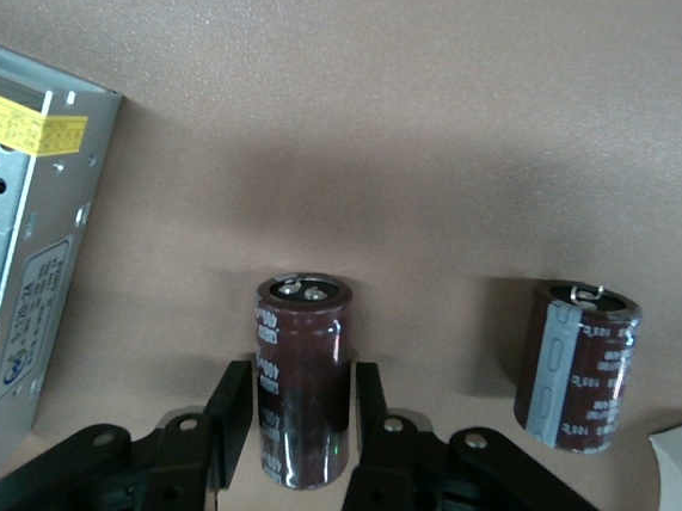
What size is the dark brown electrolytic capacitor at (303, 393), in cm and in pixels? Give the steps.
True span ≈ 6.6 cm
Edges: (303, 274), (303, 488)
Span in the image = 488 - 274 = 214 px
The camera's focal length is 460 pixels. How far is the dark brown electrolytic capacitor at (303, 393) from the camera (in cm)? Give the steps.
Distance from the camera = focal length × true span / span in the image = 460 × 6.6 / 214 = 14.2 cm
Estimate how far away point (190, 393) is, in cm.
16.6
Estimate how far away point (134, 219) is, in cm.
15.0
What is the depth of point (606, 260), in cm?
15.6
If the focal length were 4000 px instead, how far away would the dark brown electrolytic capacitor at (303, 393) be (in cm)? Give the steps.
Distance from the camera = focal length × true span / span in the image = 4000 × 6.6 / 214 = 123.4 cm
